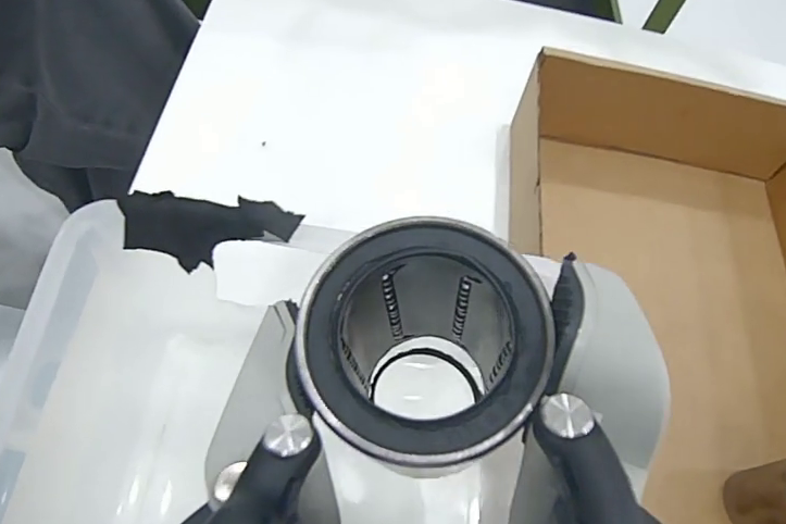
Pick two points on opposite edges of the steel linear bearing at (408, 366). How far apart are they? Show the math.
Actual span ≈ 5.2 cm
Edges: (359, 451), (488, 233)
Span in pixels = √((488 − 359)² + (451 − 233)²) = 253 px
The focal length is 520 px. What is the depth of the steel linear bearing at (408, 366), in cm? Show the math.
Distance from the camera = focal length × actual span / span in pixels = 520 × 5.2 / 253 = 10.7 cm
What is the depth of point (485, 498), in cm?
26.4
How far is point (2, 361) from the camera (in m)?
0.465
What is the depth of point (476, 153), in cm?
36.6
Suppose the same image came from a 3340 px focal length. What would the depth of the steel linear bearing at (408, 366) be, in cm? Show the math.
Distance from the camera = focal length × actual span / span in pixels = 3340 × 5.2 / 253 = 68.6 cm
